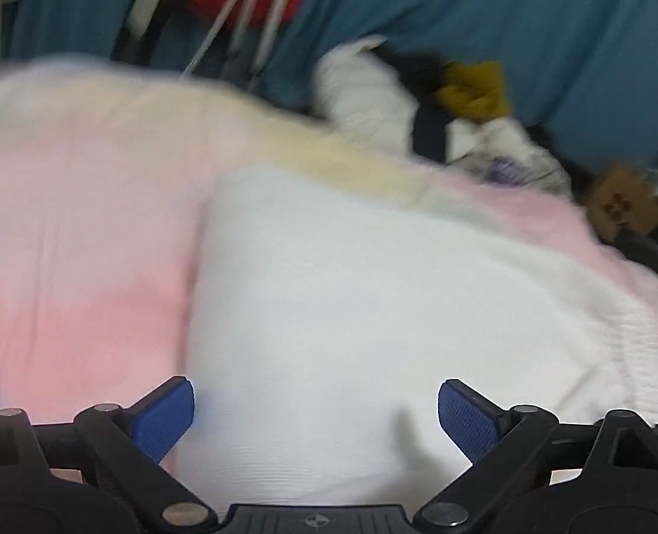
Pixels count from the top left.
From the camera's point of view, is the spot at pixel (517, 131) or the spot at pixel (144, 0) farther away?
The spot at pixel (517, 131) is farther.

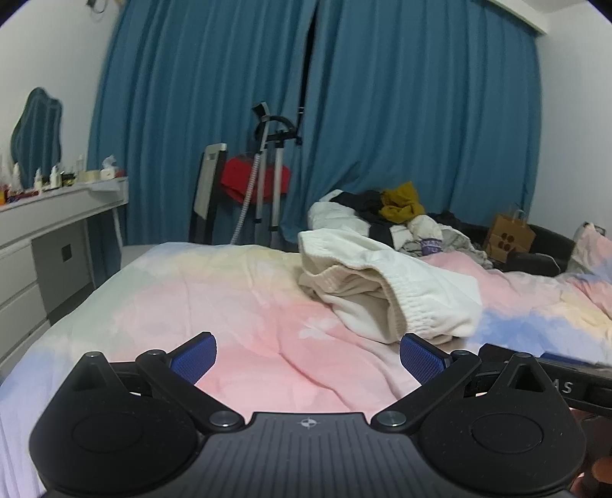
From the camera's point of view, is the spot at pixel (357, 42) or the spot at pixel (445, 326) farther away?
The spot at pixel (357, 42) is farther.

